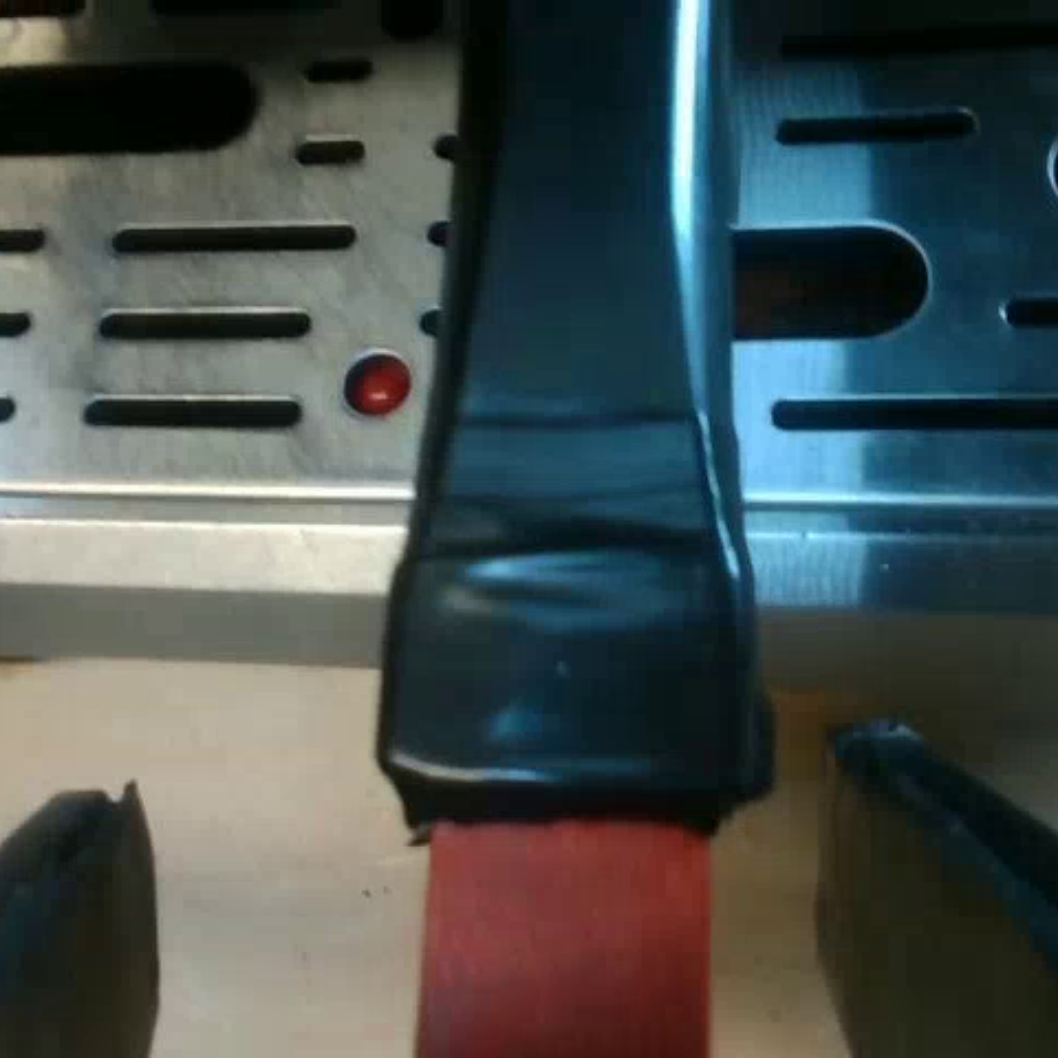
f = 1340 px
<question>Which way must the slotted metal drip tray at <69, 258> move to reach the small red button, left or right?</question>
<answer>right</answer>
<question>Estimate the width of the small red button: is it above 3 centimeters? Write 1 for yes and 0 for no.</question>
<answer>0</answer>
